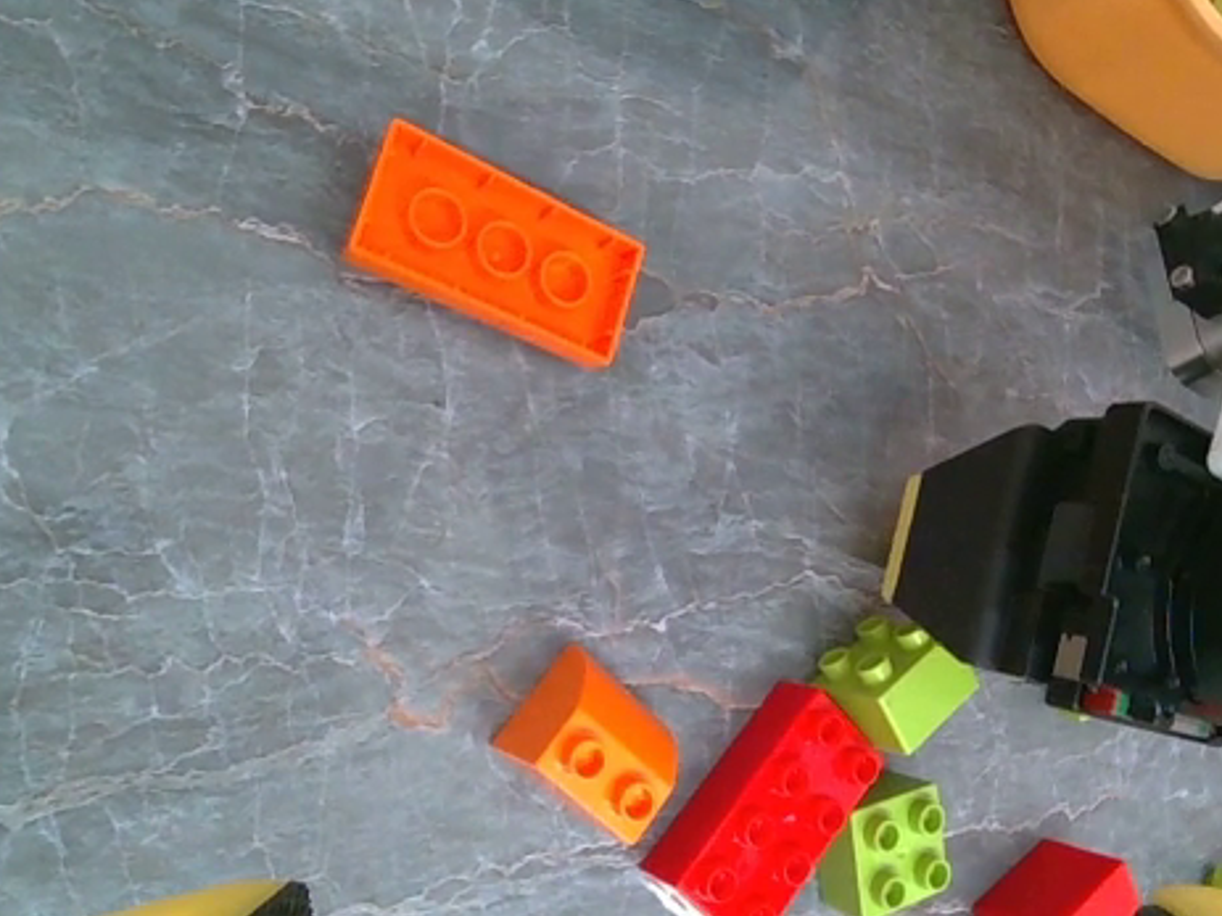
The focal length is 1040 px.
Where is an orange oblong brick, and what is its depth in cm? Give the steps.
Location: (447, 228)
Opposite edges: (368, 188), (628, 304)
Span in pixels = √((628 − 368)² + (304 − 188)²) = 285 px
Real span ≈ 6.3 cm
Distance = focal length × real span ÷ span in pixels = 1040 × 6.3 ÷ 285 = 23.0 cm
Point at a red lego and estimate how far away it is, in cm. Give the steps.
Location: (748, 843)
Opposite edges: (697, 911), (843, 716)
Span in pixels = √((843 − 697)² + (911 − 716)²) = 244 px
Real span ≈ 6.2 cm
Distance = focal length × real span ÷ span in pixels = 1040 × 6.2 ÷ 244 = 26.4 cm
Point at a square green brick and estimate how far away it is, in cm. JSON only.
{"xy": [888, 861], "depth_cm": 28.4}
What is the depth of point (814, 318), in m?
0.296
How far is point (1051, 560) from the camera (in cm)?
22.4
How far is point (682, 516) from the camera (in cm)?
27.3
